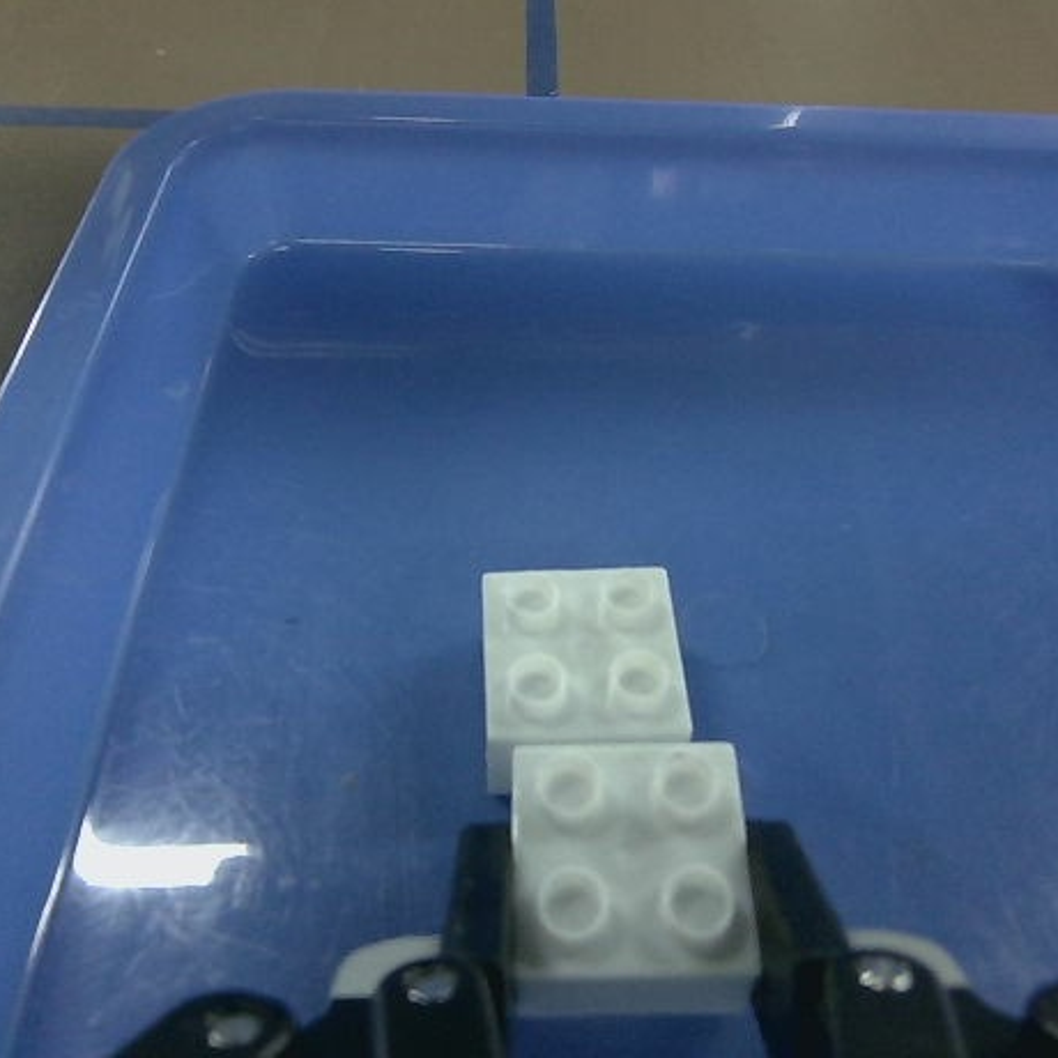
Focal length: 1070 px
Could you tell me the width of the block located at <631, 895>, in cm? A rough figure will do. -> 3 cm.
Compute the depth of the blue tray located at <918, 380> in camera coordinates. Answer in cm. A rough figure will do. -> 25 cm.
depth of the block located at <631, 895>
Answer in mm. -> 139 mm.
